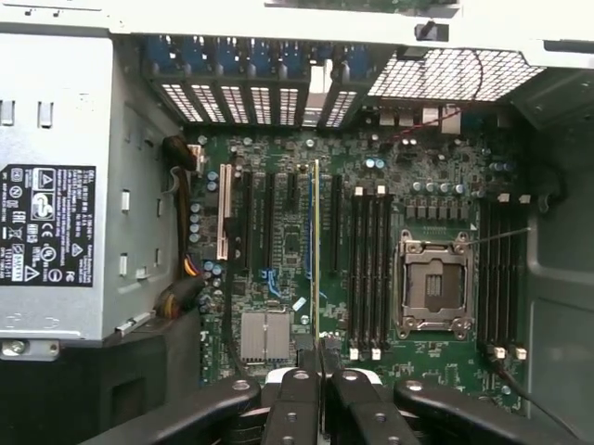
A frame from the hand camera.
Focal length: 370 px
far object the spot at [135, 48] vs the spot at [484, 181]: The spot at [484, 181].
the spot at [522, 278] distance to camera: 35cm.
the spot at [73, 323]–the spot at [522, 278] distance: 37cm.
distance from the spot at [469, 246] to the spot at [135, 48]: 32cm.
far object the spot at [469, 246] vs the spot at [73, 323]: The spot at [469, 246].
